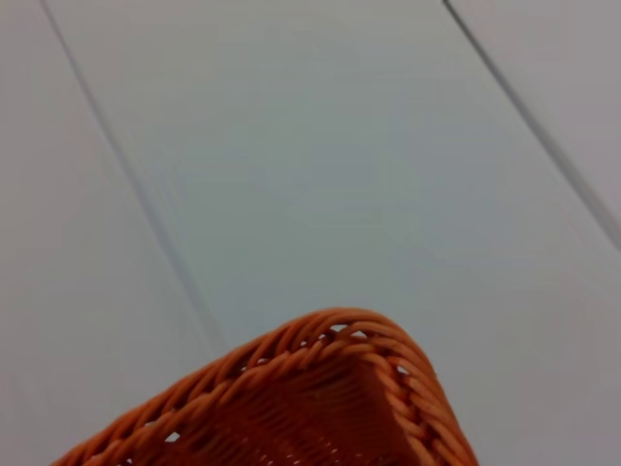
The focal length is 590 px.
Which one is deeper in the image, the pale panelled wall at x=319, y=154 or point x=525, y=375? I think the pale panelled wall at x=319, y=154.
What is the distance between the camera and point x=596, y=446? The camera is 29.1 cm from point x=596, y=446.
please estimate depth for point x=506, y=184 About 35.3 cm.
